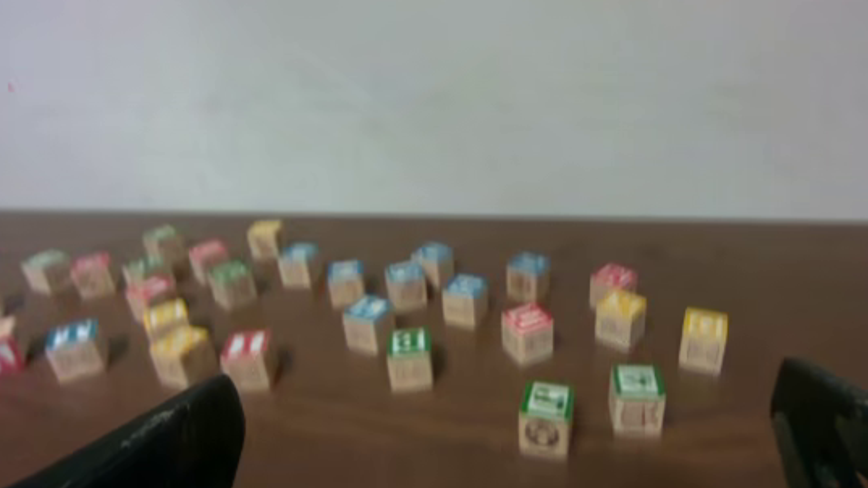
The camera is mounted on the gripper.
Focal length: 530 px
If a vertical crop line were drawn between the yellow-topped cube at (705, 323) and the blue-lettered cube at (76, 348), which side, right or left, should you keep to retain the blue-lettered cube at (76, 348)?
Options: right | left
left
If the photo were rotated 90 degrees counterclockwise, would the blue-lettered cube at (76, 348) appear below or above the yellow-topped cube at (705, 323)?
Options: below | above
below
